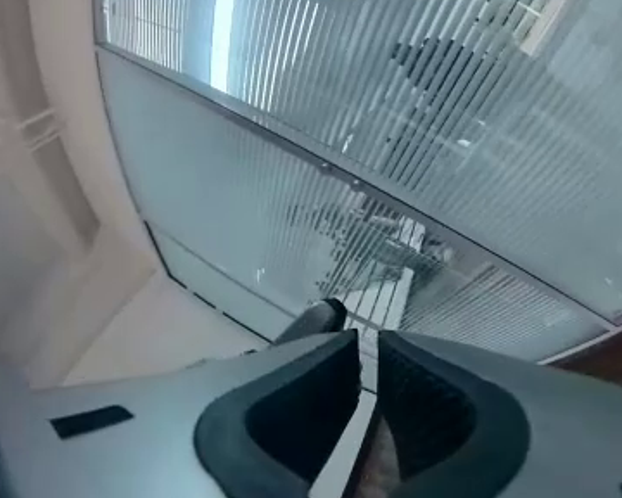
Q1. Quick one: the blinds near 501,16 or point 399,38, which is farther out from the camera?
[1] point 399,38 [2] the blinds near 501,16
A1. [1] point 399,38

Q2. Would you say point 163,274 or point 520,325 is farther from the camera?
[1] point 520,325 [2] point 163,274
A2. [2] point 163,274

Q3. Would you say point 227,313 lies more than 320 centimetres from where the camera is?
[1] Yes [2] No
A3. [2] No

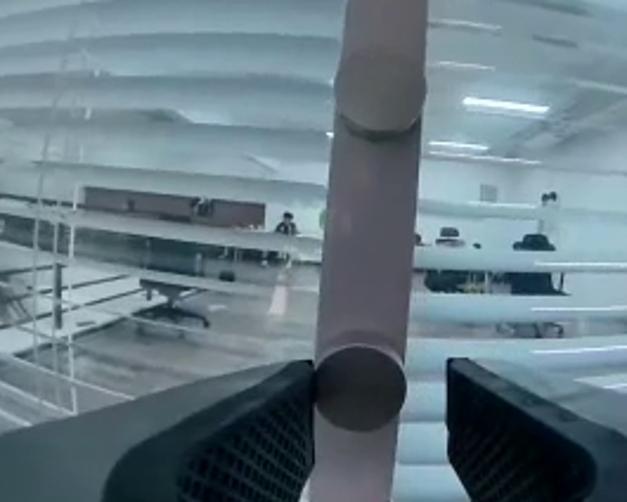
Q4. Would you say point 398,126 lies more than 20 centimetres from where the camera is?
[1] No [2] Yes
A4. [1] No

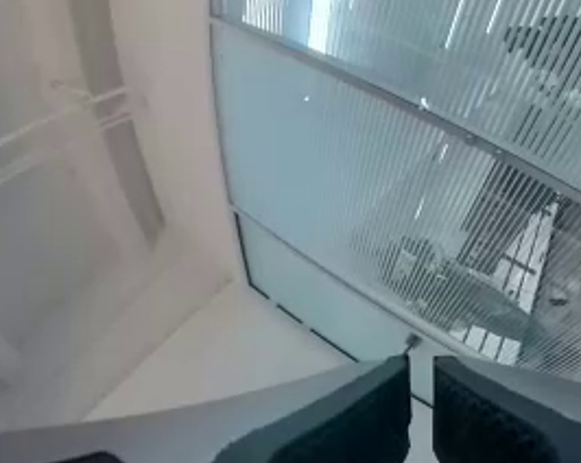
Q5. Would you say point 311,156 lies more than 60 centimetres from where the camera is?
[1] No [2] Yes
A5. [2] Yes

